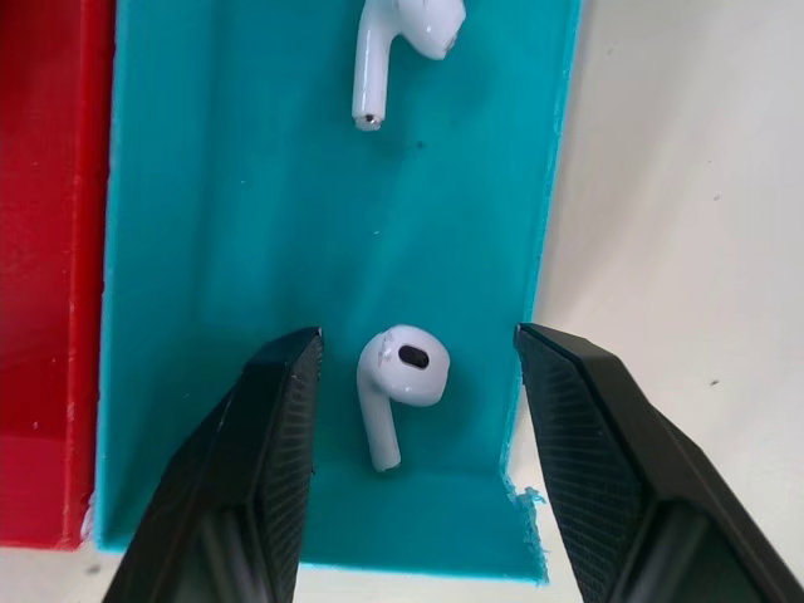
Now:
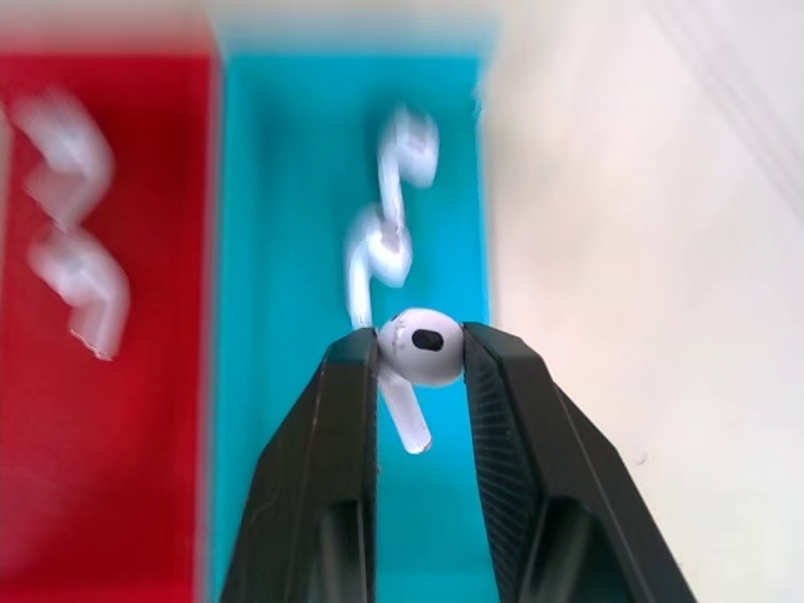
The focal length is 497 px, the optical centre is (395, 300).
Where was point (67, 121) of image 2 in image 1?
out of view
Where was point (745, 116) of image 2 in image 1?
out of view
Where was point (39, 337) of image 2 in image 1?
out of view
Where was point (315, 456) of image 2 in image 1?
on the gripper
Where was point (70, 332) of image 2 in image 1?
out of view
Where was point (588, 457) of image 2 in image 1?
on the gripper
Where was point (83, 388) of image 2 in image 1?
out of view
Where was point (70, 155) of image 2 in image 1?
out of view
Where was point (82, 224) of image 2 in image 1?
out of view
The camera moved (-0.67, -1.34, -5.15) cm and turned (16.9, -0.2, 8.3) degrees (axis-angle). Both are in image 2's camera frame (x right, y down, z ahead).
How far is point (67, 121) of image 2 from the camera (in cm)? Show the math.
Match in image 1: out of view, so can't triangulate
Estimated depth ≈ 19.7 cm
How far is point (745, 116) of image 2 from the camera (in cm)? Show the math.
Match in image 1: out of view, so can't triangulate
Estimated depth ≈ 21.4 cm
